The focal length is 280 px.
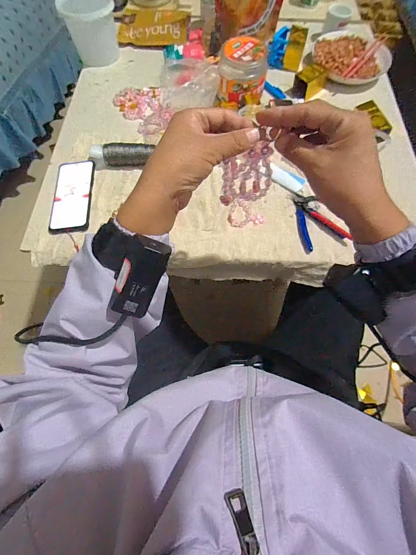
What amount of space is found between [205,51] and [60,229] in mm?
603

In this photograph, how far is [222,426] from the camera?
0.20m

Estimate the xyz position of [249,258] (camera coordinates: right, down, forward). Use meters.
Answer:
(0.076, -0.034, 0.508)

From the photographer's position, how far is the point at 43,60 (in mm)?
1139

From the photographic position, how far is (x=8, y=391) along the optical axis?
0.26 m

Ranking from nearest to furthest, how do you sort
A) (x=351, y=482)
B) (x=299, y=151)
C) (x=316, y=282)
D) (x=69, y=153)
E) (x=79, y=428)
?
(x=351, y=482)
(x=79, y=428)
(x=299, y=151)
(x=316, y=282)
(x=69, y=153)

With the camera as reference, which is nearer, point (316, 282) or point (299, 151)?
point (299, 151)

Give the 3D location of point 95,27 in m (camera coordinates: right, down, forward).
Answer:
(-0.270, -0.600, 0.668)

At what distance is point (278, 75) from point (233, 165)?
1.666ft

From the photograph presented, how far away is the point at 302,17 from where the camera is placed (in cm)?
84.8

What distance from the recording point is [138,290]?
23.1cm

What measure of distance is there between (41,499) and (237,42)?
767mm

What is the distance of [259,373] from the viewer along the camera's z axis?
325 mm

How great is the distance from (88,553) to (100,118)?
2.404ft

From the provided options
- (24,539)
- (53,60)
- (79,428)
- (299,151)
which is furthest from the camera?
(53,60)

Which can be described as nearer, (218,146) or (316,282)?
(218,146)

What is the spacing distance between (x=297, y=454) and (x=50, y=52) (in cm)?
162.1

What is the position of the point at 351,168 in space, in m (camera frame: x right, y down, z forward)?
(0.126, -0.096, 0.244)

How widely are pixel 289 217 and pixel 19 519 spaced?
1.736ft

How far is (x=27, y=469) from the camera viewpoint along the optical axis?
18.7 centimetres

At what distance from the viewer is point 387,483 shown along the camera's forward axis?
0.542ft

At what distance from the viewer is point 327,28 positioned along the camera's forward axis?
0.73m

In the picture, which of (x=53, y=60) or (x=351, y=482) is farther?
(x=53, y=60)
